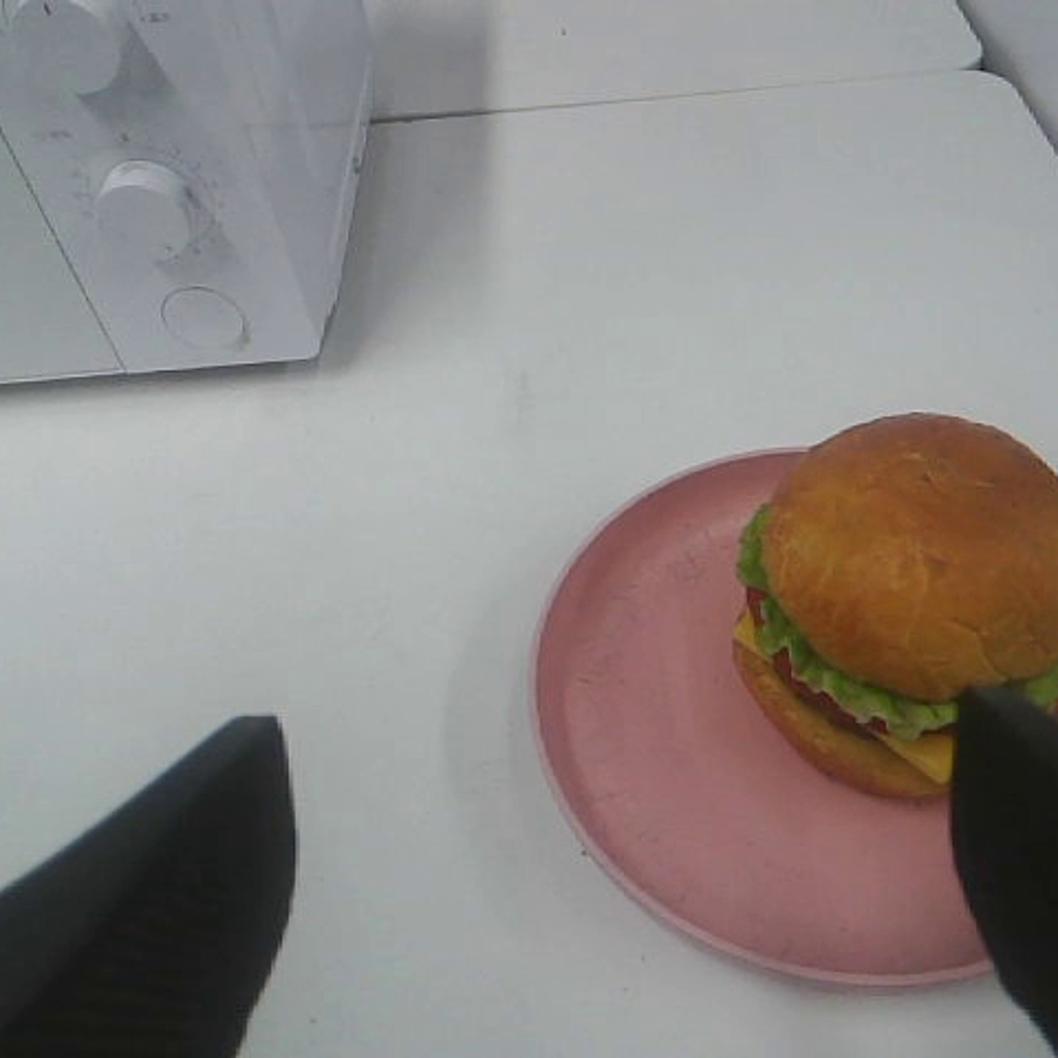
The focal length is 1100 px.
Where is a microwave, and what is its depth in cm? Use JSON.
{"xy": [133, 170], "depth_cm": 44.0}
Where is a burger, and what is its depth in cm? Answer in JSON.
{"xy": [918, 567], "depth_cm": 32.1}
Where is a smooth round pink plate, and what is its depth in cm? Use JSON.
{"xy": [818, 880], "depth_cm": 35.3}
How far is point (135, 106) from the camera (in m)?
0.43
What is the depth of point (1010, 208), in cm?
60.0
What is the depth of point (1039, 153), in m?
0.63
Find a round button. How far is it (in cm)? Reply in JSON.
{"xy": [201, 318], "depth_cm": 50.4}
